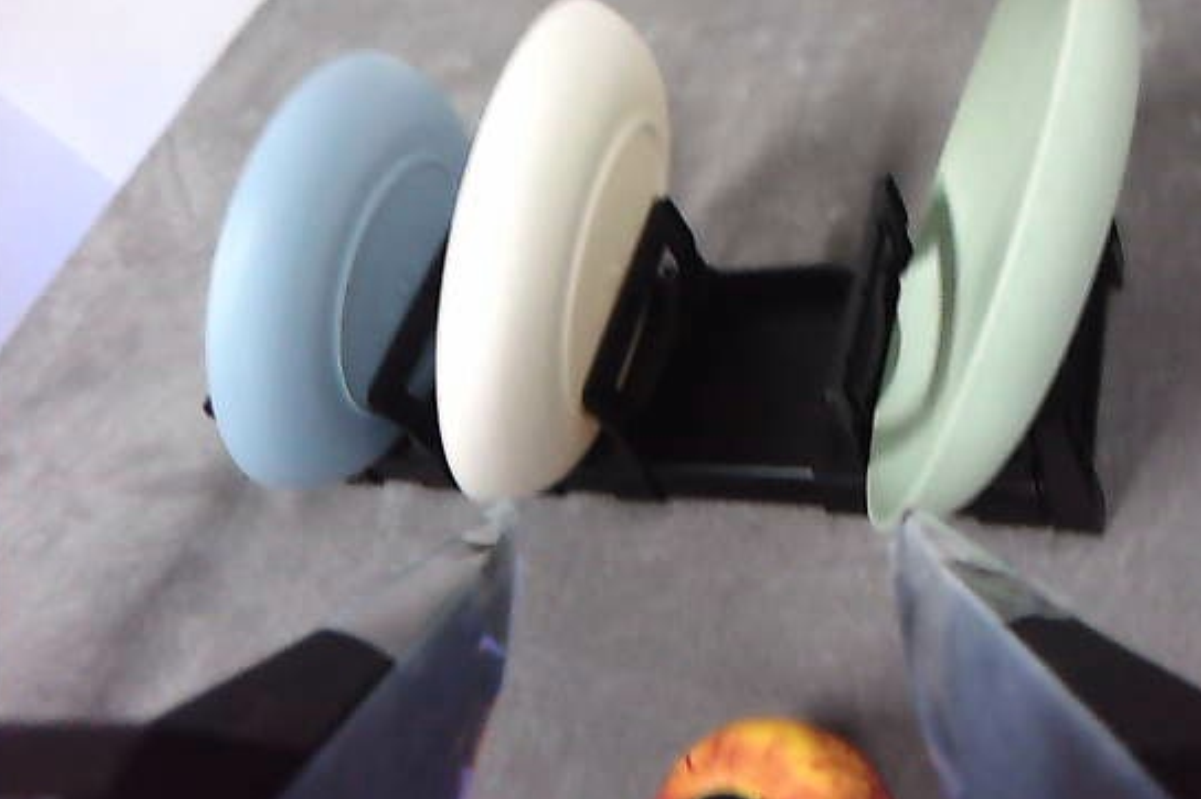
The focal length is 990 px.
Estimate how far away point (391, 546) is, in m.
0.488
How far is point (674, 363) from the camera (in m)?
0.450
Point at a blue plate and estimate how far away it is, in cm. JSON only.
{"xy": [327, 272], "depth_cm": 38.8}
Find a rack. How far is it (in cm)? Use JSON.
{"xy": [758, 360], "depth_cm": 45.0}
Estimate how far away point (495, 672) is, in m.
0.120
